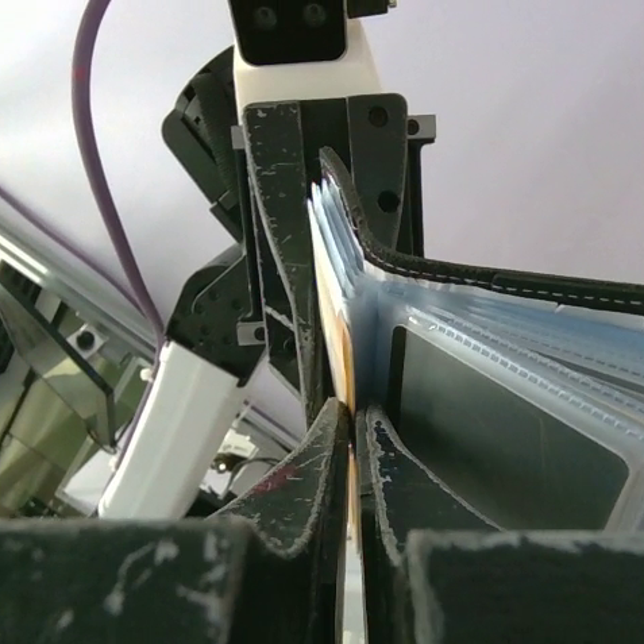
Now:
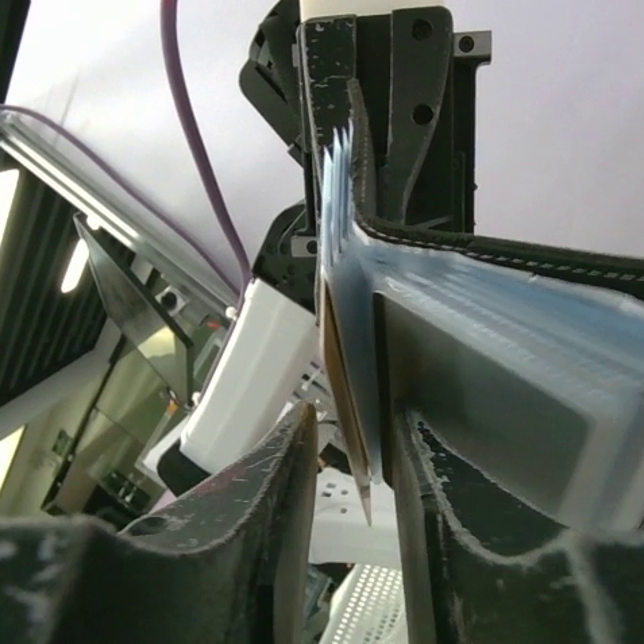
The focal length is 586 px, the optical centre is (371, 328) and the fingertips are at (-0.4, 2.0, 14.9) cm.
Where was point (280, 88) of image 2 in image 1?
[208, 146]
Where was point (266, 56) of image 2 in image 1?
[195, 111]
